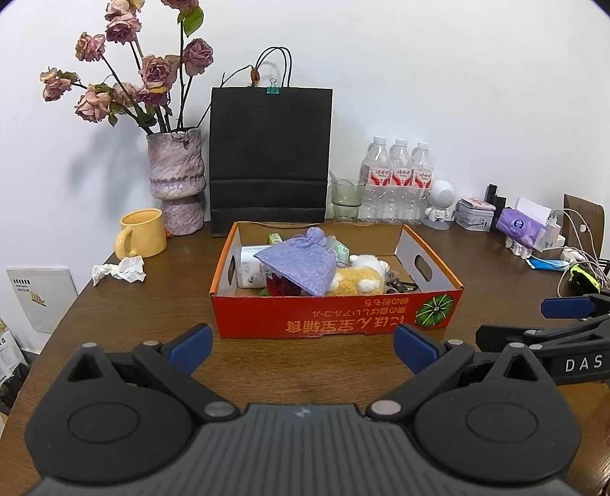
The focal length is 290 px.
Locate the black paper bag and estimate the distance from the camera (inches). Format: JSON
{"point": [269, 164], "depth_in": 22.6}
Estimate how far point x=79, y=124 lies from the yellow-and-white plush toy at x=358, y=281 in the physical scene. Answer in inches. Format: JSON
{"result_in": 32.3}
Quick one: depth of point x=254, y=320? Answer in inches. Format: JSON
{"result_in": 13.2}
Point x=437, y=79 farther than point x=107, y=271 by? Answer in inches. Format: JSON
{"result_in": 6.6}
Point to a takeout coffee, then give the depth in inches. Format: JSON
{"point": null, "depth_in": null}
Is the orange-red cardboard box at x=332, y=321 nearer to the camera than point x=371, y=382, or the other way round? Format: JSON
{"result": "point x=371, y=382"}
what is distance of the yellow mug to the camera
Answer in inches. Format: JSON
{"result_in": 19.7}
